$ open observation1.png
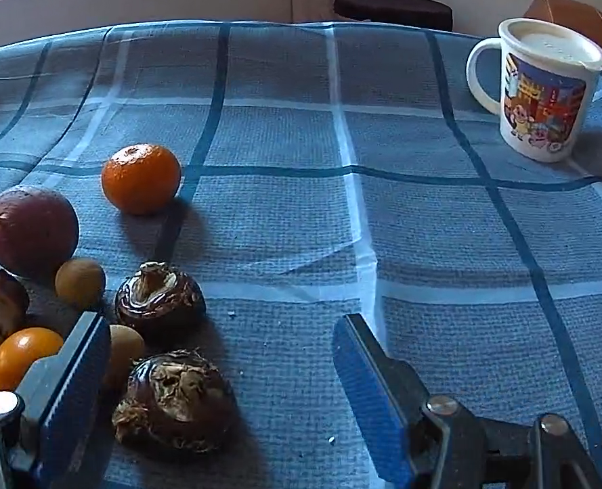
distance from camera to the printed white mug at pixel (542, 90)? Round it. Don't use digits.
twenty-six centimetres

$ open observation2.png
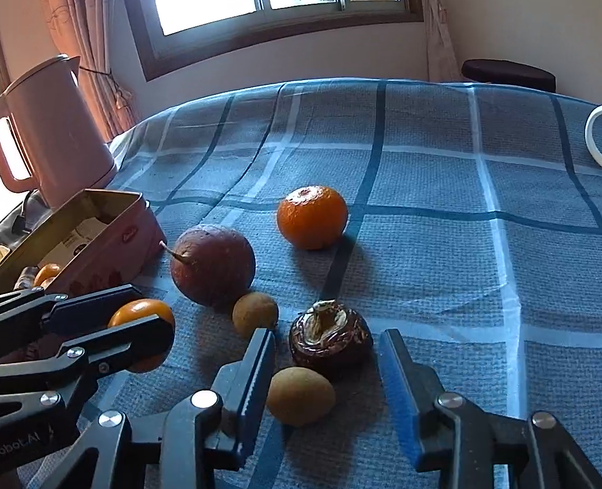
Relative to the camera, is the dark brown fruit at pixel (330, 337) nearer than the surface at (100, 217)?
yes

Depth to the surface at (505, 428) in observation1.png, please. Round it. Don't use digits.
eight centimetres

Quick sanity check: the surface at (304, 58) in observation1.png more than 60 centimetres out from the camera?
no

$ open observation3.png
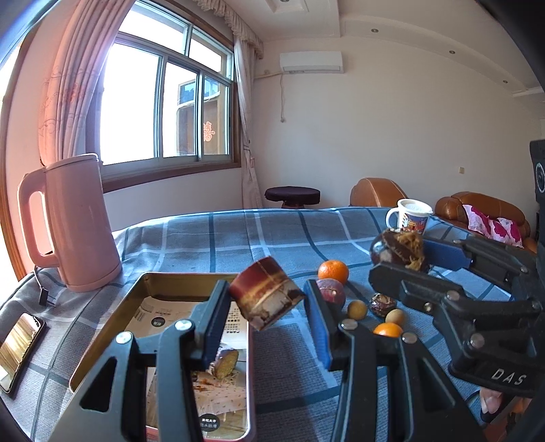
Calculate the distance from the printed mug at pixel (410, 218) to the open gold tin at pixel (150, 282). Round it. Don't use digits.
fifty-five centimetres

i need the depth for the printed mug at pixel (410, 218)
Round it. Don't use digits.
forty-two centimetres

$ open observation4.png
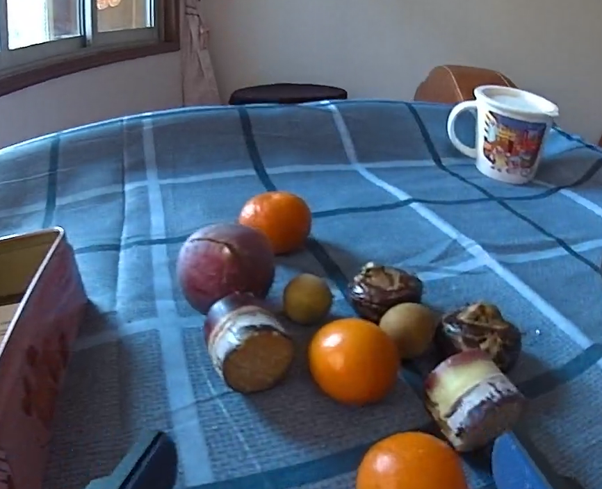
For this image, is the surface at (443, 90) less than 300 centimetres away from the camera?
yes

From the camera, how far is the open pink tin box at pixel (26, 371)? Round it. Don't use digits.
fourteen centimetres

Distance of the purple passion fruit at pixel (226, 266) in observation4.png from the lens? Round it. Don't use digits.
twenty centimetres

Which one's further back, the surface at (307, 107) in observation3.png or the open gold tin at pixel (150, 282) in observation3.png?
the surface at (307, 107) in observation3.png

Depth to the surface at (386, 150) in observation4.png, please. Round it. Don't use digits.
forty-seven centimetres

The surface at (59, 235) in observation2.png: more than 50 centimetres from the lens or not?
no

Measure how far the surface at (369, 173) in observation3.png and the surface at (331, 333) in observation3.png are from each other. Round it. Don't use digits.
two hundred sixty centimetres

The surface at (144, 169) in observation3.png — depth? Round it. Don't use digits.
one hundred eighteen centimetres

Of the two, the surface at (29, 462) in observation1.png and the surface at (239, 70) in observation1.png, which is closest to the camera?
the surface at (29, 462) in observation1.png

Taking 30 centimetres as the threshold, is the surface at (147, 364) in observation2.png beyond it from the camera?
no

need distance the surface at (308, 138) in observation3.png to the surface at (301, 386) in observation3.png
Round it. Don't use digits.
two hundred fifty-nine centimetres

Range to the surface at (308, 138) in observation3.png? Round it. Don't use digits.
two hundred thirty-four centimetres

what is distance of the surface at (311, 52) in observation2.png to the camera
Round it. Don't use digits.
one hundred thirty-nine centimetres

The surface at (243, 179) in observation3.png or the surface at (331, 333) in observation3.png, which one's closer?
the surface at (331, 333) in observation3.png

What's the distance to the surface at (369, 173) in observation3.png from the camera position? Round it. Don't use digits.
two hundred twenty-four centimetres

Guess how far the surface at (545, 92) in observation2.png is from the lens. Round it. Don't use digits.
twenty-six centimetres

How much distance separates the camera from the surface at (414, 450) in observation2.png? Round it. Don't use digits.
six centimetres

